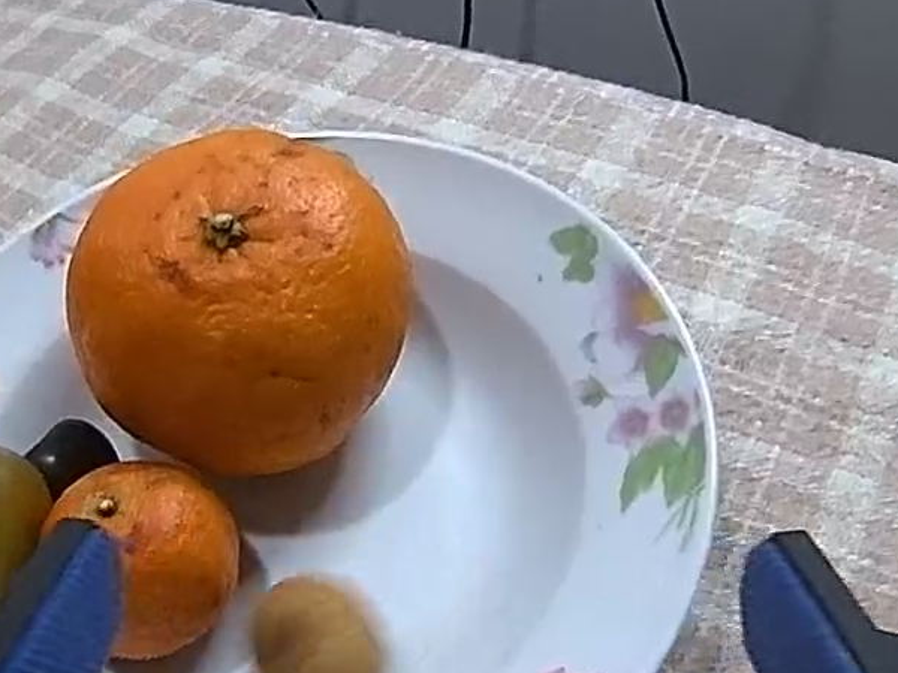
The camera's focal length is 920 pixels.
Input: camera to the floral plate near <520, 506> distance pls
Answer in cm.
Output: 18.2
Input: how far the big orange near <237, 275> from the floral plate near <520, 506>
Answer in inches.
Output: 2.9
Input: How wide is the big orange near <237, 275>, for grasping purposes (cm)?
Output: 6.8
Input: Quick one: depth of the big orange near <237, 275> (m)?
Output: 0.164
